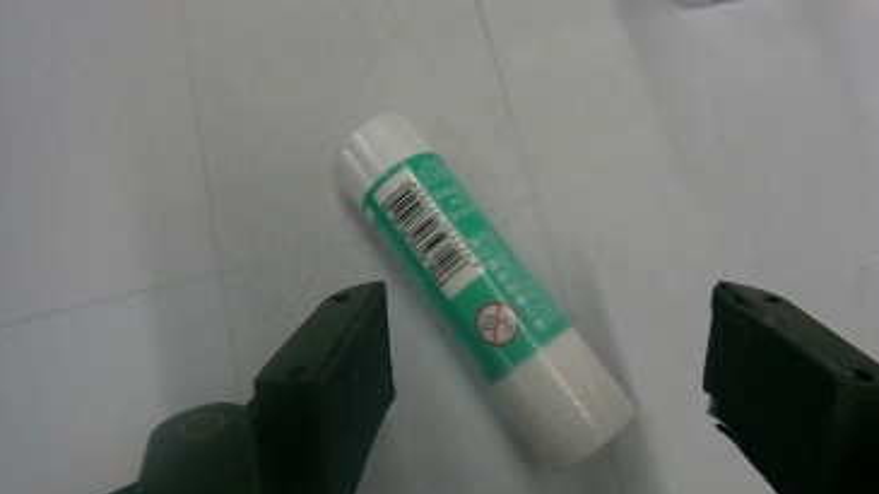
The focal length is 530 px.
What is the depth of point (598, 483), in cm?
14.0
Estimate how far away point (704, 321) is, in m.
0.149
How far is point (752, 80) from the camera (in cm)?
16.3
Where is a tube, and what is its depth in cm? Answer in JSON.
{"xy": [482, 283], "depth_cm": 12.3}
